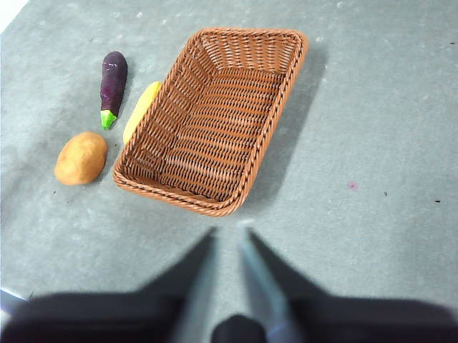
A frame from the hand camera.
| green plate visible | 0. |
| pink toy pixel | Not found. |
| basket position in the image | <275, 118> |
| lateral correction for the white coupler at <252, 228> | Not in view. |
